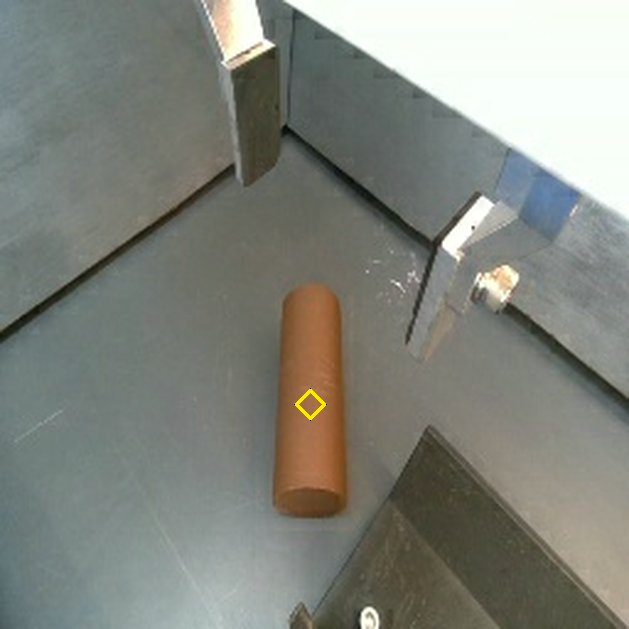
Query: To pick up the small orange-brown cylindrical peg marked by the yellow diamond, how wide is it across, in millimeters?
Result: Roughly 37mm.
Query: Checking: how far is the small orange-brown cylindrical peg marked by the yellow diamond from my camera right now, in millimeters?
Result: Roughly 212mm.
